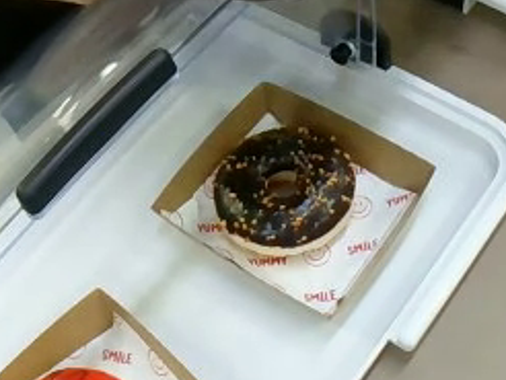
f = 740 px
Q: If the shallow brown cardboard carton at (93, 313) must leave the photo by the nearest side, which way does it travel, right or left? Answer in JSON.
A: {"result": "left"}
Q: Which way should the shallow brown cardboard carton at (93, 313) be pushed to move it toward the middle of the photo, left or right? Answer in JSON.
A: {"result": "right"}
